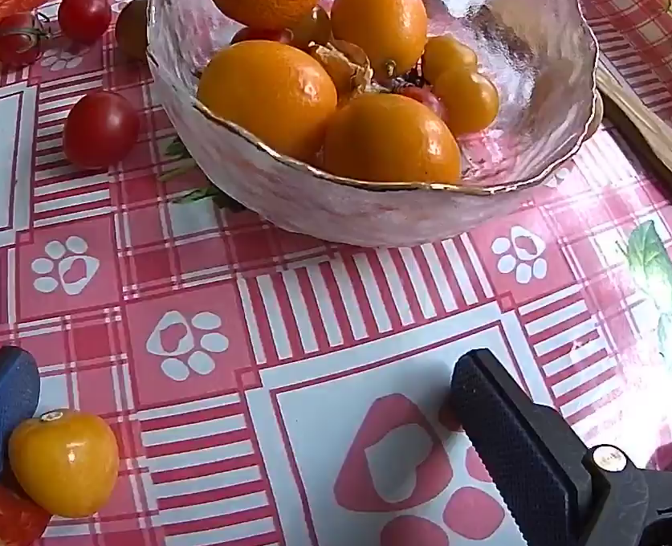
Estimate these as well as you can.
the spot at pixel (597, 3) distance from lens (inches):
8.8
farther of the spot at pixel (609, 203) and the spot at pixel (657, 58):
spot at pixel (657, 58)
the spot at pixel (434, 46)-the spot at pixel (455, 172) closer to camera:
spot at pixel (455, 172)
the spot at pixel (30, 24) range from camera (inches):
5.4
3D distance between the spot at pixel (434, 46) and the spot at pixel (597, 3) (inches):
6.1
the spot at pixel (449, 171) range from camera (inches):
4.5
